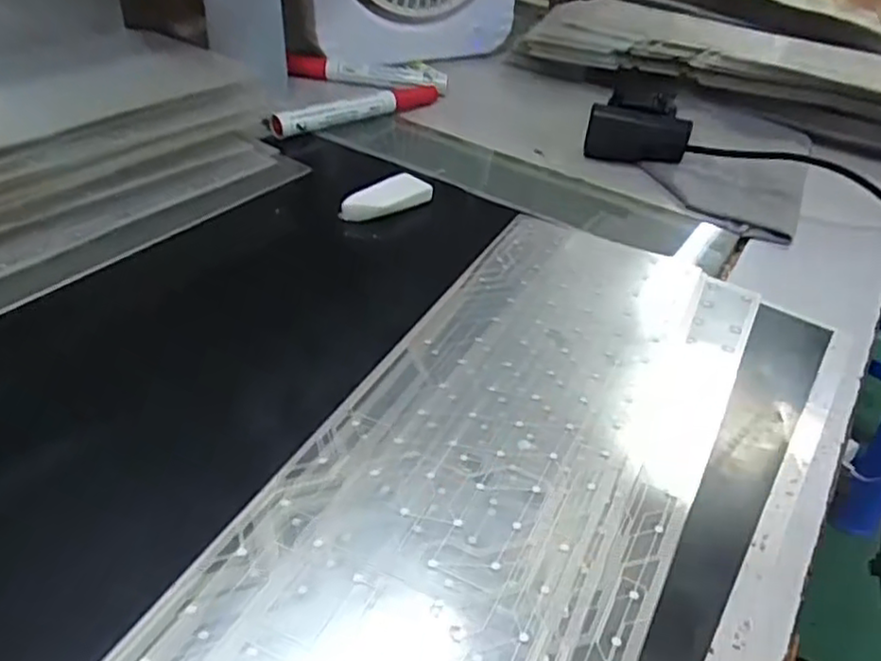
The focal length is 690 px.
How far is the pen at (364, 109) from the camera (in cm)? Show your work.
Edge pixels: (269, 128), (439, 91)
True size across the view ~ 12.6 cm
Apparent size = sqrt((439 - 269)**2 + (128 - 91)**2) = 174 px
Depth = focal length * true size / apparent size = 690 * 12.6 / 174 = 50.0 cm
